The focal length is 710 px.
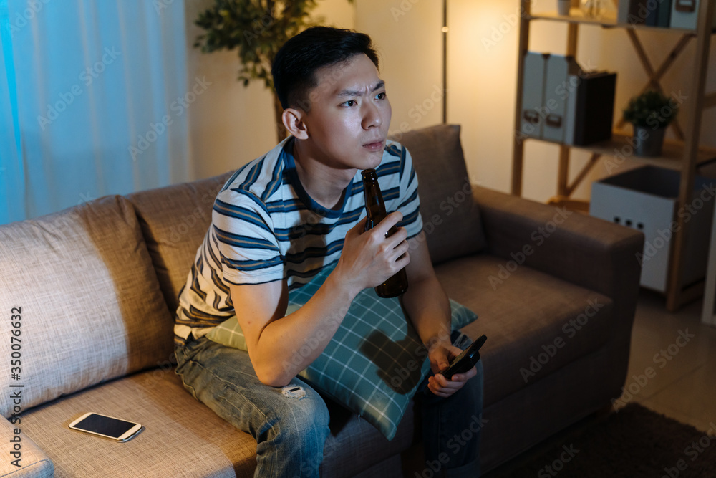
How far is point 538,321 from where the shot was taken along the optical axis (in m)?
1.90

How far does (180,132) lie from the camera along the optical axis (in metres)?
3.08

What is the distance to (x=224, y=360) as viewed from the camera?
5.04ft

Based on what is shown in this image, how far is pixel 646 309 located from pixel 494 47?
1560 millimetres

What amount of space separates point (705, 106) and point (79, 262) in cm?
231

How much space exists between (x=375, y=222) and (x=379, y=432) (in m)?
0.47

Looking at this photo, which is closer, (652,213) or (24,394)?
(24,394)

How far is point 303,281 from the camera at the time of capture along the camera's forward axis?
5.07 feet

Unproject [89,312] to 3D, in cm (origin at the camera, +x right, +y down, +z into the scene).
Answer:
(-61, 17, 159)

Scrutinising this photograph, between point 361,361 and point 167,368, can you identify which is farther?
point 167,368

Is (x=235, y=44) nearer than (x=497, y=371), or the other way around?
(x=497, y=371)

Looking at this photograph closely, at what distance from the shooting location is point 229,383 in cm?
147

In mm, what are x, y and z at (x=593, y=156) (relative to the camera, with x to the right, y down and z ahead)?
(1154, -404, 3461)

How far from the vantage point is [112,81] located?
2781mm

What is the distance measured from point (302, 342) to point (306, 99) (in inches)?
18.6

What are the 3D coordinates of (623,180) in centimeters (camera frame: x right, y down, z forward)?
(112, -25, 298)

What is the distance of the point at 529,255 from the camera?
224 cm

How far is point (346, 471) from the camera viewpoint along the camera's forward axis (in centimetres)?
150

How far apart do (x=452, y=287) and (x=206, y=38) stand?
1.71 meters

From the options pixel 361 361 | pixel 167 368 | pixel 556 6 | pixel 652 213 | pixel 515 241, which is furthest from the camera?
pixel 556 6

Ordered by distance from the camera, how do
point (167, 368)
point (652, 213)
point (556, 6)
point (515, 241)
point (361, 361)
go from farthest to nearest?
point (556, 6) → point (652, 213) → point (515, 241) → point (167, 368) → point (361, 361)

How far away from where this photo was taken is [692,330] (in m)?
2.61

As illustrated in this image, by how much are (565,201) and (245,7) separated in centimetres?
182
